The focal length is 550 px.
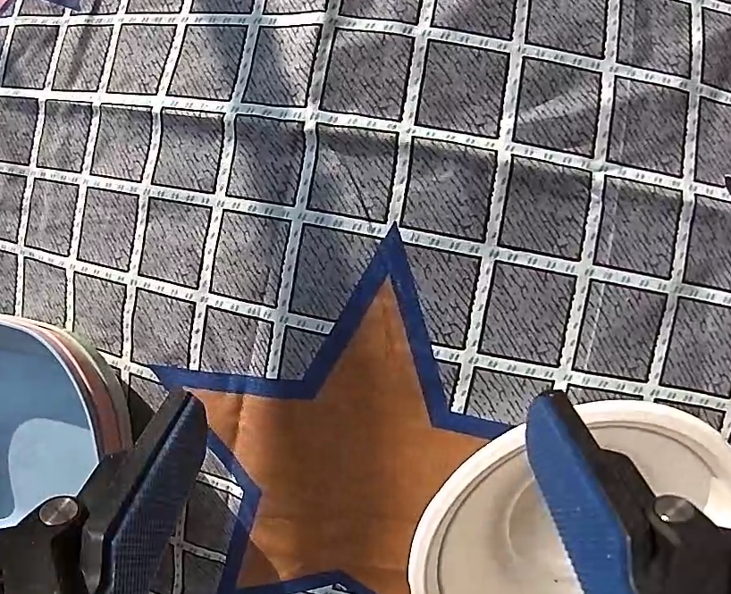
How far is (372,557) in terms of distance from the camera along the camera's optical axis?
0.819 ft

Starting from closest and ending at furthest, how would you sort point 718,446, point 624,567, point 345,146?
1. point 624,567
2. point 718,446
3. point 345,146

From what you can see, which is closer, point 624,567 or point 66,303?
point 624,567

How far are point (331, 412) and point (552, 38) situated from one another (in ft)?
0.652

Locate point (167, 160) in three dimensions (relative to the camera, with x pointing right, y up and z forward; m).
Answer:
(-0.100, 0.067, 0.258)

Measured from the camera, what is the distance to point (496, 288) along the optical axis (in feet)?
0.763

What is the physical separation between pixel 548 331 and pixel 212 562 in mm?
212

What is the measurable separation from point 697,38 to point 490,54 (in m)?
0.103

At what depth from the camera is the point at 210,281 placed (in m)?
0.257

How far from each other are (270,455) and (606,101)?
0.743 ft

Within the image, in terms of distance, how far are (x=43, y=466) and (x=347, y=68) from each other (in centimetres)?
28.0

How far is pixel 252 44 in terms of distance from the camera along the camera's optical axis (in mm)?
244

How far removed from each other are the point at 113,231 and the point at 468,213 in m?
0.180

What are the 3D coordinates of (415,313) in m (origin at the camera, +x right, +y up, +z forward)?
(0.022, -0.008, 0.240)

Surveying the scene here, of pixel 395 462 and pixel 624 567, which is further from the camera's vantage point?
pixel 395 462

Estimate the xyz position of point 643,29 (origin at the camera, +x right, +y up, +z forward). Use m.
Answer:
(0.129, 0.121, 0.208)

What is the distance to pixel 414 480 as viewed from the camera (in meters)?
0.245

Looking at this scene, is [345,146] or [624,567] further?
[345,146]

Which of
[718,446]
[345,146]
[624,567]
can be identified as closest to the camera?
[624,567]

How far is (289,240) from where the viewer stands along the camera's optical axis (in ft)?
0.812

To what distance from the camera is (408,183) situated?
23.5cm

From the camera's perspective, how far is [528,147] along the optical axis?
22.5cm

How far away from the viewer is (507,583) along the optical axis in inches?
9.01
